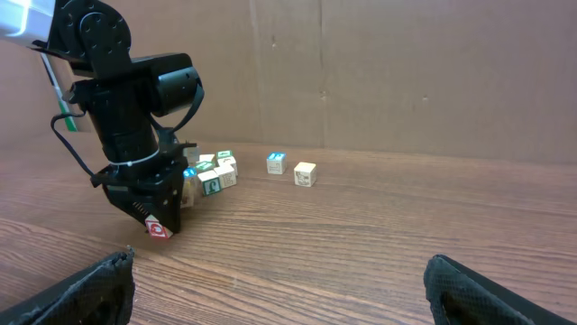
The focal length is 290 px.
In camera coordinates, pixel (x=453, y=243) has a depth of 35.5 cm.
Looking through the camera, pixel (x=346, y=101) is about 59.1 cm away.
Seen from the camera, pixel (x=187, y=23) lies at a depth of 64.6 cm.
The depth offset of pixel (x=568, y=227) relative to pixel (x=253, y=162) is -24.3 cm.
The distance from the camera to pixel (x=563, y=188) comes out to 44.1 cm.
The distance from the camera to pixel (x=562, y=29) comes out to 43.4 cm.
